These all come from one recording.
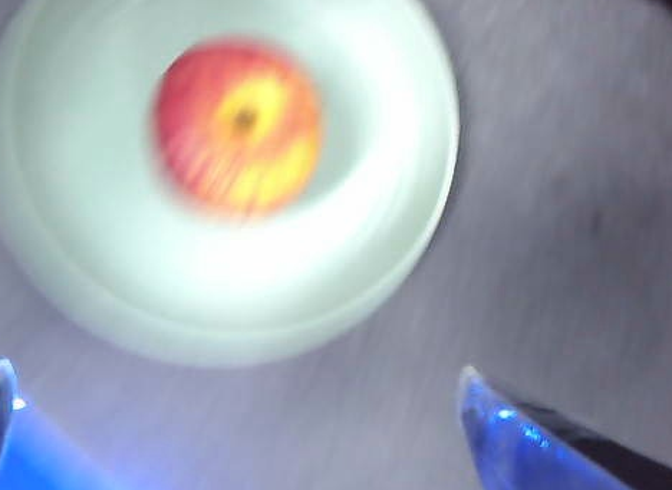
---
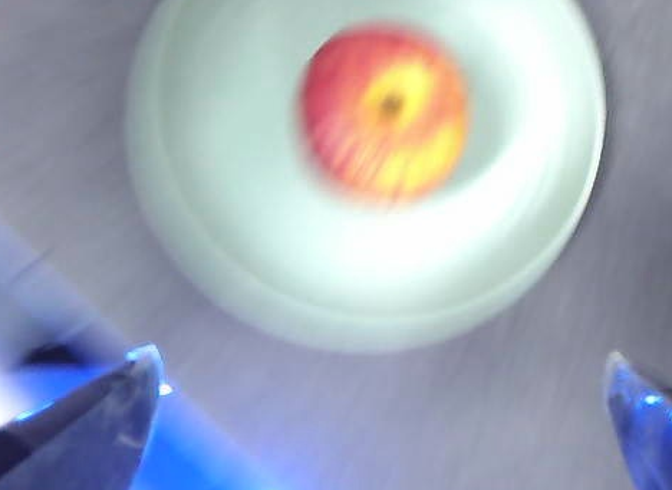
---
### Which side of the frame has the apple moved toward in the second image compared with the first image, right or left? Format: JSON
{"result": "right"}

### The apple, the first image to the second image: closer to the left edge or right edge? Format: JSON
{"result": "right edge"}

